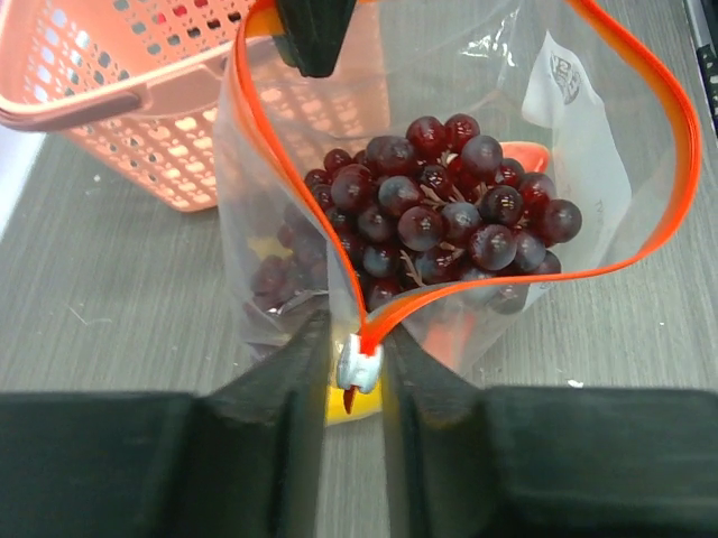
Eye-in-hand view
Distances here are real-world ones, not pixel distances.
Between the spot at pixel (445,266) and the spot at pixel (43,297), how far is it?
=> Approximately 436 millimeters.
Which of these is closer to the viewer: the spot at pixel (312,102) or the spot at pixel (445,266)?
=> The spot at pixel (445,266).
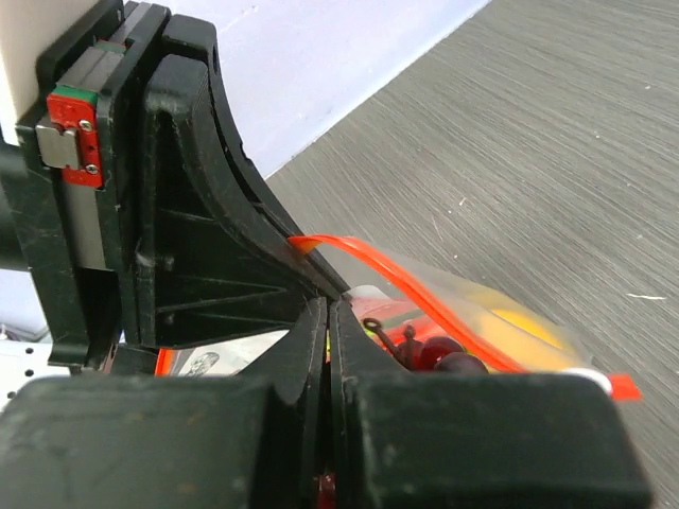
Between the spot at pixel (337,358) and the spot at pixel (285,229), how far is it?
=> Approximately 69 millimeters.
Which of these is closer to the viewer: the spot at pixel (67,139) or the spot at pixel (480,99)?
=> The spot at pixel (67,139).
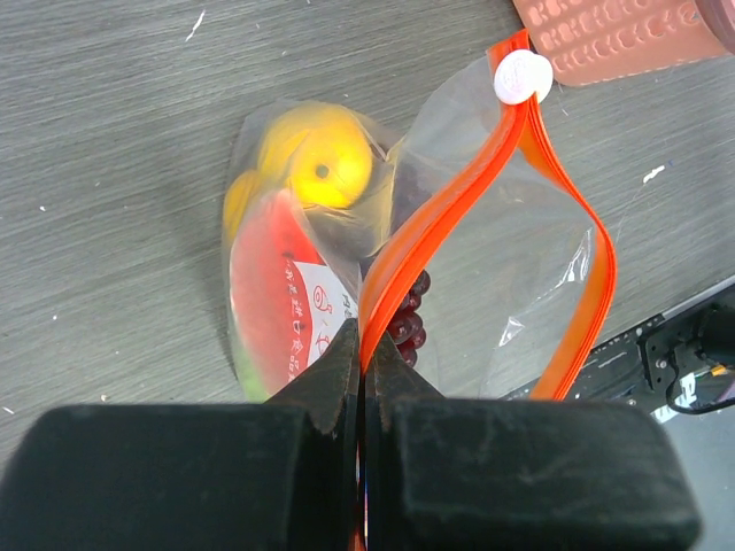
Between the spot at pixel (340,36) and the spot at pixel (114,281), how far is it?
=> Approximately 245 millimeters.
